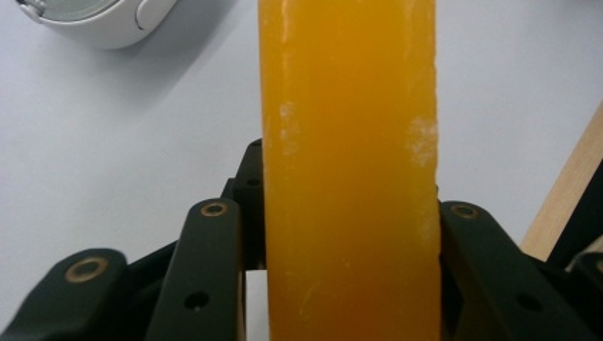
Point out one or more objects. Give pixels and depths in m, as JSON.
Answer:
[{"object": "block", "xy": [349, 164], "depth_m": 0.067}]

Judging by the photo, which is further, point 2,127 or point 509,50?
point 509,50

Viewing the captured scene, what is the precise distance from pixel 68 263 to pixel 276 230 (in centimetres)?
4.2

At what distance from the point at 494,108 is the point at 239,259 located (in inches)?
8.65

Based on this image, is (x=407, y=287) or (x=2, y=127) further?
(x=2, y=127)

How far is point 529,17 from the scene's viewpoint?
0.230 metres

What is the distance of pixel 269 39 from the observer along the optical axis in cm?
6.8

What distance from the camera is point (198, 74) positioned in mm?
206

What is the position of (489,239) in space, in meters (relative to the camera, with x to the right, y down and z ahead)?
(0.042, 0.015, 0.068)

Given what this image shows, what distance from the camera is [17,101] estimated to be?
195mm

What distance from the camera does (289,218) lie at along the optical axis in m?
0.069

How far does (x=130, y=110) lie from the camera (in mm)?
198

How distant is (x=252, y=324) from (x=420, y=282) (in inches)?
5.37

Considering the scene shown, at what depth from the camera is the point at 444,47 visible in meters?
0.220

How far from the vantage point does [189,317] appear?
0.049m

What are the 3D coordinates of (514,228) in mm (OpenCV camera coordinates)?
(137, 37, 198)

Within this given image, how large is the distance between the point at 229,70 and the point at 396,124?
0.167m

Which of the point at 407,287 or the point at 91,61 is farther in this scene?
the point at 91,61
